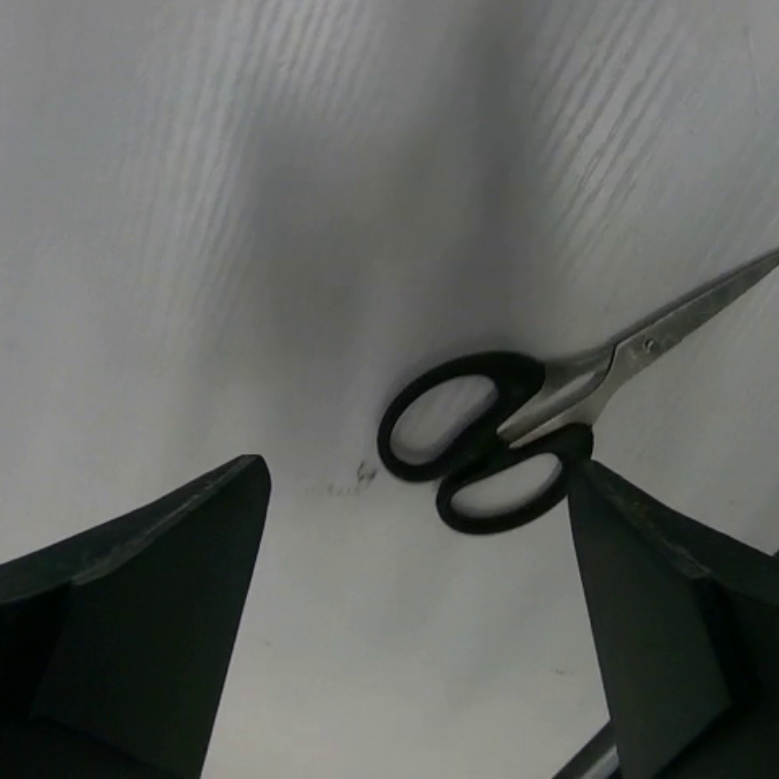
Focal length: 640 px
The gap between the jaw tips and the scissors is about 4.3 cm.
